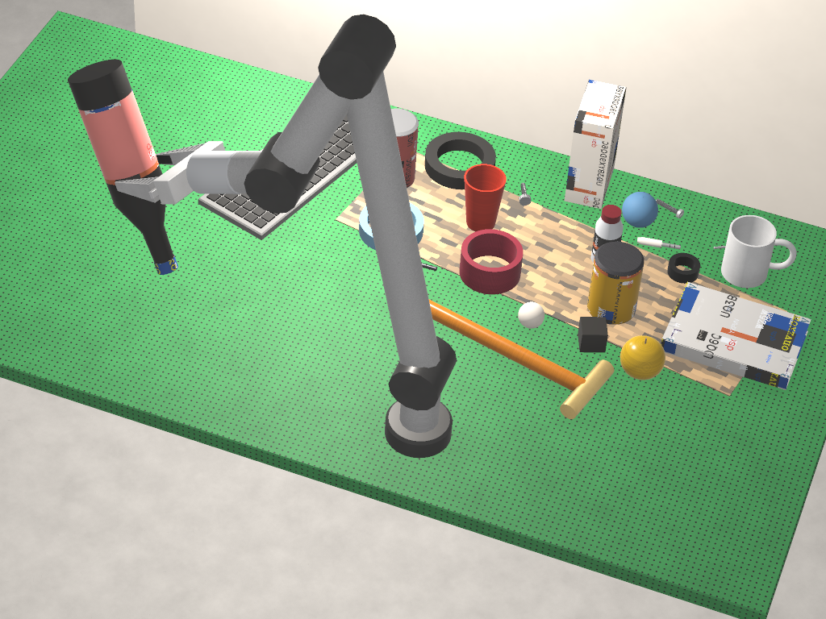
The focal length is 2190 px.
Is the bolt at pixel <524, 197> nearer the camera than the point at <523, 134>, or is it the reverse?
The bolt at pixel <524, 197>, by the look of it.
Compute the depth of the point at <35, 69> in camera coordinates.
Approximately 12.0 ft.
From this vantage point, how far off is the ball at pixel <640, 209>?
I'd say 11.2 ft.
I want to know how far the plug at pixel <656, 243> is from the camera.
11.2 ft from the camera.
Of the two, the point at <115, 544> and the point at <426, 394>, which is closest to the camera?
Looks like the point at <426, 394>.
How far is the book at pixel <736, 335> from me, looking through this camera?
Somewhere near 10.7 ft.
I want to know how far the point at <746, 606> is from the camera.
Looks like 9.6 ft.
